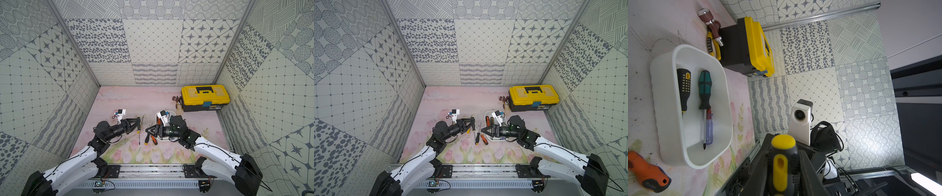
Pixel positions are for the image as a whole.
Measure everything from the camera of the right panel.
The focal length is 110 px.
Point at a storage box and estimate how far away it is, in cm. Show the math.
Location: (667, 105)
Endpoints: (684, 44), (700, 169)
Size in the image = √((700 − 684)² + (169 − 44)²) = 126 px
Physical size ≈ 23.5 cm
Distance from the camera = focal length × physical size ÷ size in the image = 110 × 23.5 ÷ 126 = 20.5 cm
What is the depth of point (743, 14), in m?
0.660
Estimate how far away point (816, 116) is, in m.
0.757
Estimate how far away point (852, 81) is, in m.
0.738
